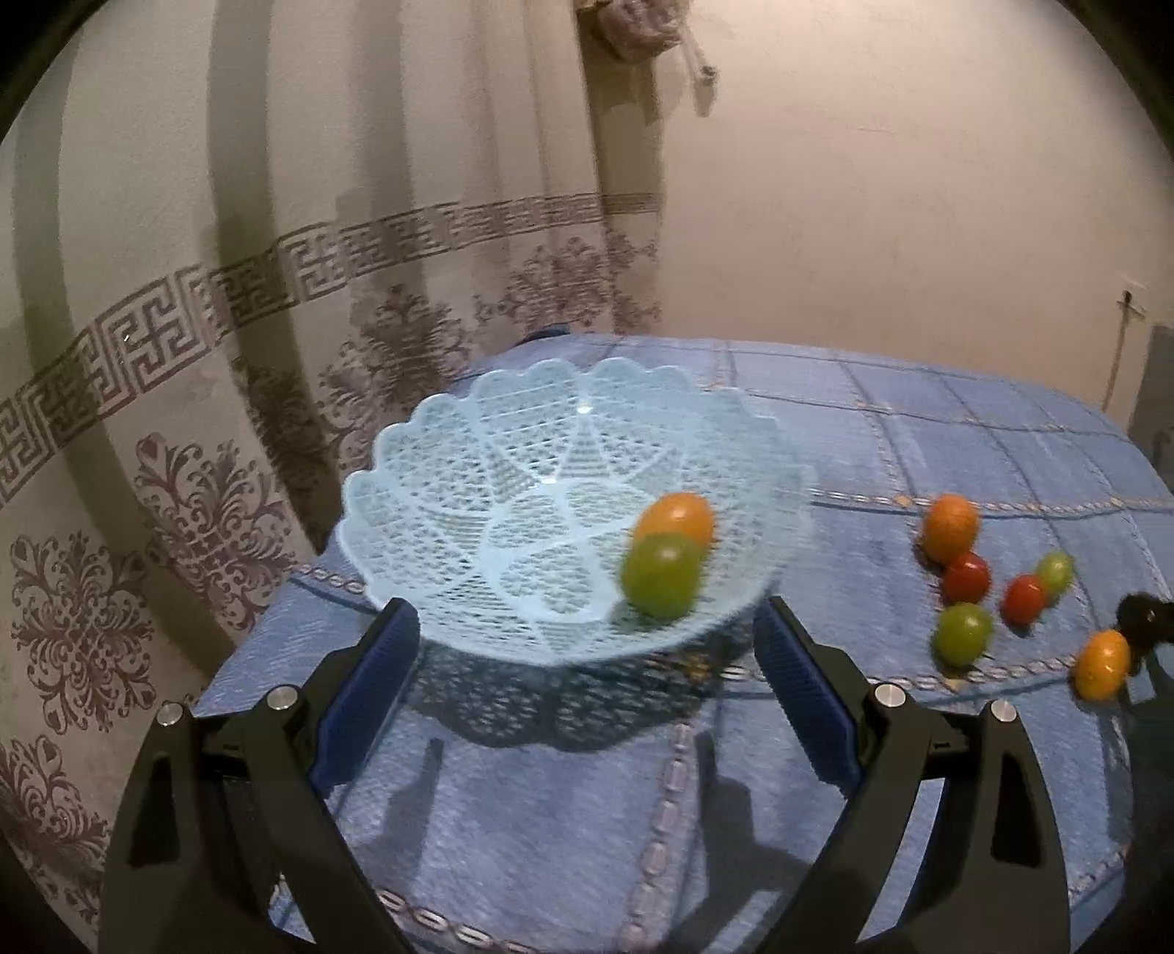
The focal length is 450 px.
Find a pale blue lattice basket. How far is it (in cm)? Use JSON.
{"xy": [495, 511], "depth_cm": 25.9}
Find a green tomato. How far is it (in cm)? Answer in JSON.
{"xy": [662, 564], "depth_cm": 17.0}
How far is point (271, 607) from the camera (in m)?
0.205
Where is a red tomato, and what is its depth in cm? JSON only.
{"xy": [955, 584], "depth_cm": 16.4}
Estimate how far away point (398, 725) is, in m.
0.156
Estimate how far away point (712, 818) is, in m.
0.117
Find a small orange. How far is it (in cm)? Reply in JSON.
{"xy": [687, 514], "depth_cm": 20.1}
